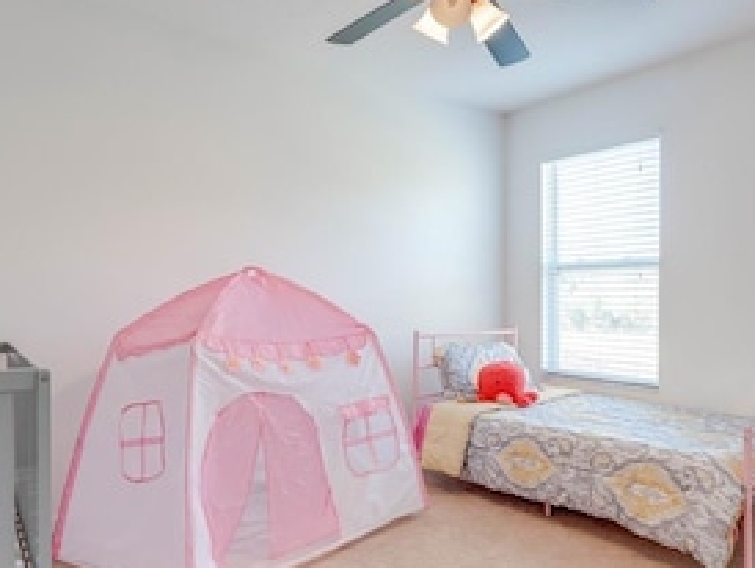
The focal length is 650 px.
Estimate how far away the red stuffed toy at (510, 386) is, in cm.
345.5
